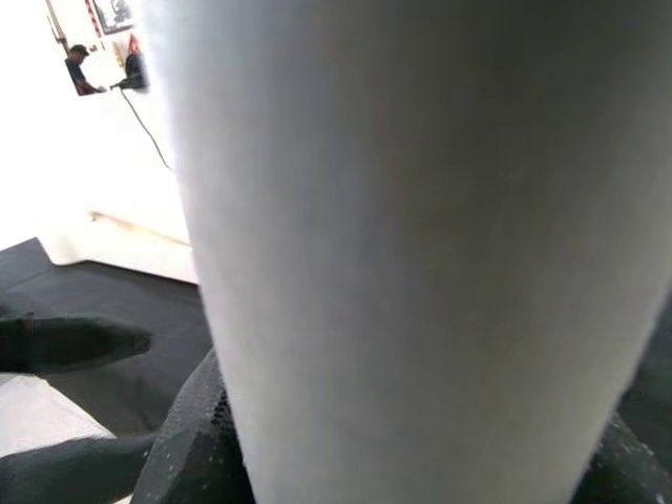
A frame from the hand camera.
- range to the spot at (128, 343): 221 millimeters
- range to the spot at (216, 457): 64 millimeters
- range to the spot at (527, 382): 52 millimeters
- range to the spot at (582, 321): 50 millimeters
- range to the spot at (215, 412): 67 millimeters
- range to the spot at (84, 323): 205 millimeters
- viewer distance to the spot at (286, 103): 41 millimeters
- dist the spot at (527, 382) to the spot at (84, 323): 211 millimeters
